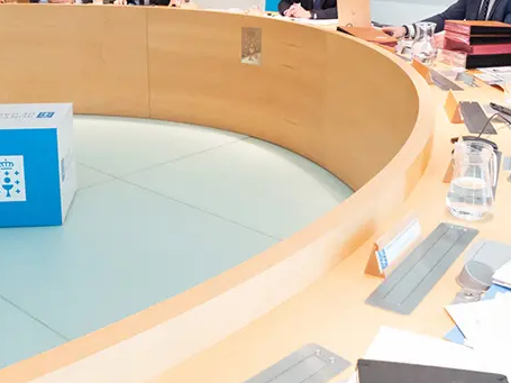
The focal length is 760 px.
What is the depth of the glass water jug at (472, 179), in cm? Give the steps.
Edges: (478, 138), (467, 221)
Physical size ≈ 20.0 cm
Apparent size = √((478 - 467)² + (221 - 138)²) = 84 px
Depth = focal length × physical size / apparent size = 760 × 20.0 / 84 = 181.0 cm
